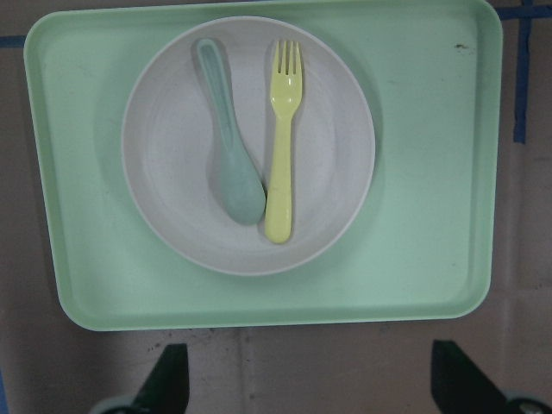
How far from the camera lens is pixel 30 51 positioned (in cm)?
31.0

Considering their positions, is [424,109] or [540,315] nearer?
[424,109]

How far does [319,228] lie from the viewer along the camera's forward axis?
34.5 cm

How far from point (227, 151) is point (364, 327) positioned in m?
0.20

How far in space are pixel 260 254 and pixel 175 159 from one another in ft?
0.35

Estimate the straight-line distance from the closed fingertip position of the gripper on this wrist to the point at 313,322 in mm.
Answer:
202

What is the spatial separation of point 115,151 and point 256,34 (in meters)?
0.15

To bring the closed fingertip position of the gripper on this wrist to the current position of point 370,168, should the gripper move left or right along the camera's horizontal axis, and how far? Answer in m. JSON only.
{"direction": "right", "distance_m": 0.060}

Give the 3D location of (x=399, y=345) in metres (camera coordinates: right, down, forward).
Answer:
(0.113, 0.126, 0.367)

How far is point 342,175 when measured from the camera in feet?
1.09

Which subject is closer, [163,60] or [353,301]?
[163,60]

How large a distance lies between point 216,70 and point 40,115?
14.7 centimetres

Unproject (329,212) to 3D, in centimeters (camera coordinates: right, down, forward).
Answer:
(4.5, 0.4, 34.3)

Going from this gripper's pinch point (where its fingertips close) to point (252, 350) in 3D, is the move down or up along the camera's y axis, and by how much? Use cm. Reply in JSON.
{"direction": "down", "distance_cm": 7.3}

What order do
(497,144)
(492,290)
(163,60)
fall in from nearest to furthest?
(163,60)
(497,144)
(492,290)

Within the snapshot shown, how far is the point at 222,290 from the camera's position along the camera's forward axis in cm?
35.5

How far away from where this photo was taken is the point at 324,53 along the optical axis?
0.980 feet

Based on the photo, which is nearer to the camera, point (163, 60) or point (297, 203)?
point (163, 60)

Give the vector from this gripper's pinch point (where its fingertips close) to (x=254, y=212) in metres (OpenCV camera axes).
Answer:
(-0.032, -0.054, 0.179)

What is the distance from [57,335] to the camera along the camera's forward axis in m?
0.36

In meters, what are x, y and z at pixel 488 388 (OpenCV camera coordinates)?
(0.059, 0.050, 0.111)

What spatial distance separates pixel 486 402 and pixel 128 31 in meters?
0.34

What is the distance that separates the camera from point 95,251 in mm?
348

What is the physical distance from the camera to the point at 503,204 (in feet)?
1.13

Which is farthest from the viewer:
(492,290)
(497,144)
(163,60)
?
(492,290)

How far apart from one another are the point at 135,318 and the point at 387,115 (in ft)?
0.92

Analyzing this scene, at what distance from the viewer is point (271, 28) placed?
0.983 feet
